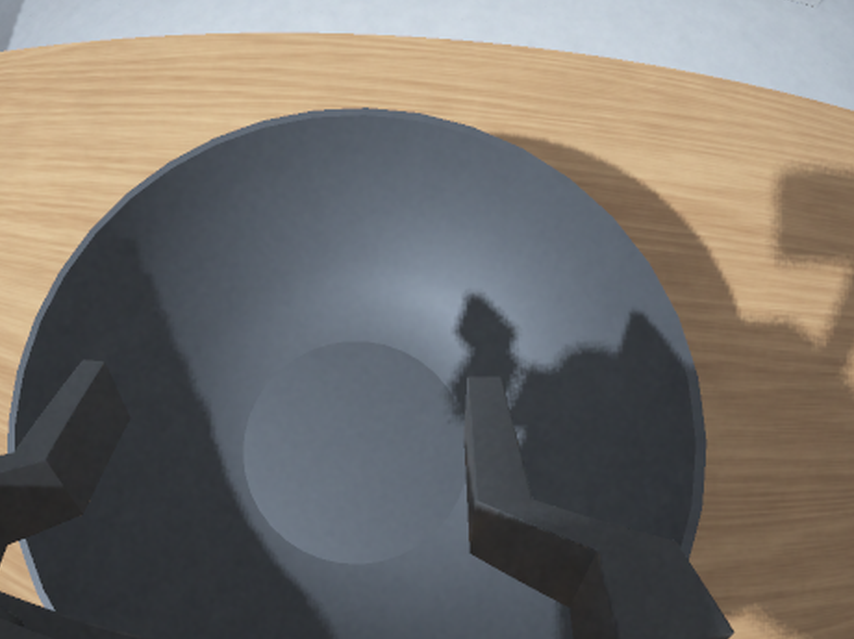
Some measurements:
point (777, 280) horizontal side vs hand:
right
the bowl at (345, 393) approach depth from the gripper tips (centimetres):
7.0
measured depth of point (777, 280) (centimetres):
19.9
